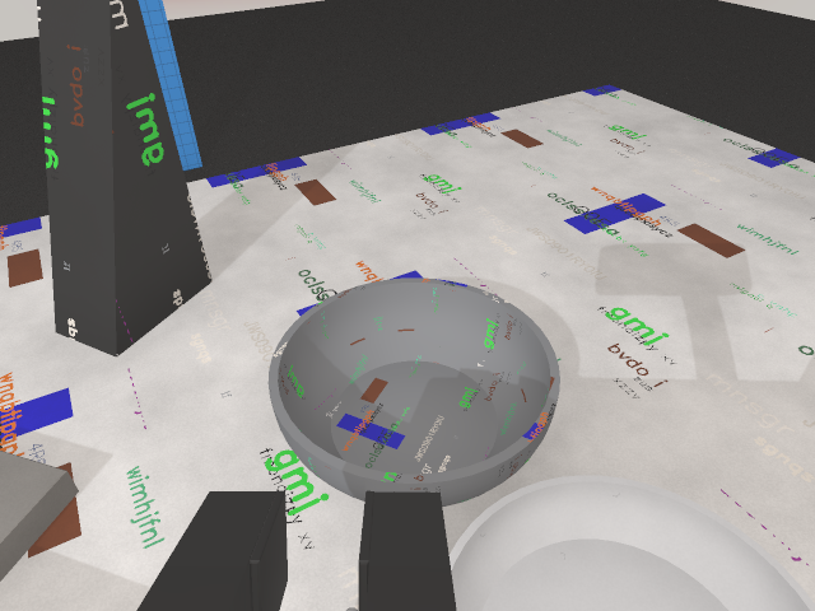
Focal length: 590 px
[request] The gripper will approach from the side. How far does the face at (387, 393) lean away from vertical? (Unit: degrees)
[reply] 90
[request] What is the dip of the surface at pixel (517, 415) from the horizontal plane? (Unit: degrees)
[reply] 45
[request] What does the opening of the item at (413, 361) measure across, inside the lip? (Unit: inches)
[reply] 3.9
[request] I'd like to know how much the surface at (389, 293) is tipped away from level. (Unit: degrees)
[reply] 87
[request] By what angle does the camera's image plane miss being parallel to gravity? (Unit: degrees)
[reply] 38
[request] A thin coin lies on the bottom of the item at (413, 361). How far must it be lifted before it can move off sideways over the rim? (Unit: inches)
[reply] 1.3
